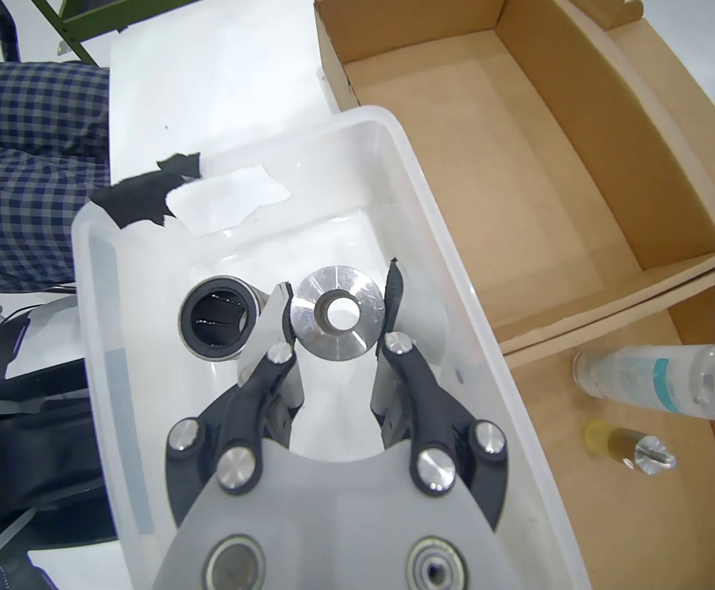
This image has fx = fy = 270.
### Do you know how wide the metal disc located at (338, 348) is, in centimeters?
3.8

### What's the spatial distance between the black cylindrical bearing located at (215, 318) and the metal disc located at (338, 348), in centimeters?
11.6

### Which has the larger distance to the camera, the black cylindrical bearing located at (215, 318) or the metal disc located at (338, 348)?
black cylindrical bearing

